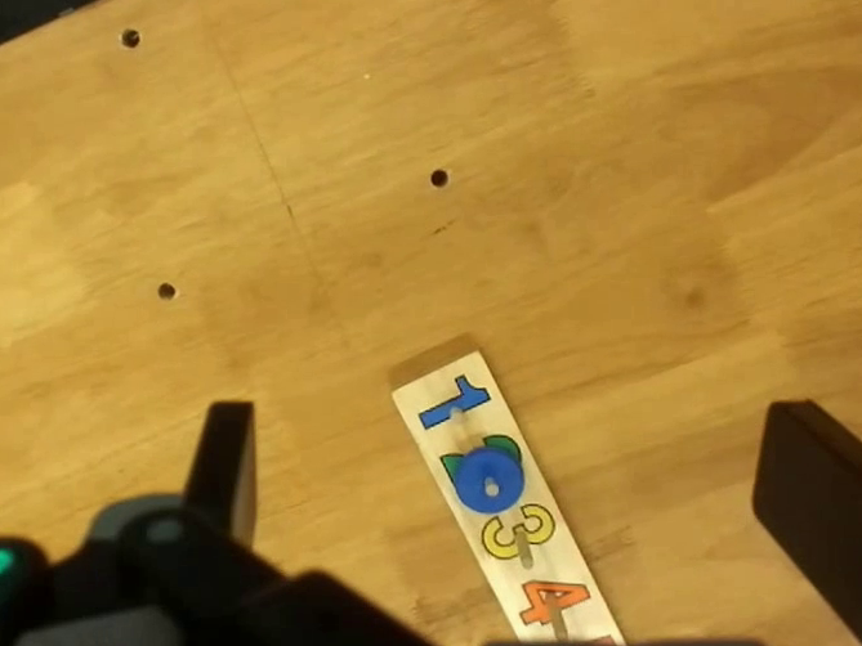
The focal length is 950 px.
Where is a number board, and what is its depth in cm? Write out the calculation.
Pixel: (454, 411)
Edges: (465, 538), (551, 495)
Size in the image = √((551 - 465)² + (538 - 495)²) = 96 px
Physical size ≈ 5.3 cm
Distance from the camera = focal length × physical size / size in the image = 950 × 5.3 / 96 = 52.4 cm
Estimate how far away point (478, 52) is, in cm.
47.5
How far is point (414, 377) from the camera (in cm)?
51.4
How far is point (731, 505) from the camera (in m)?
0.518
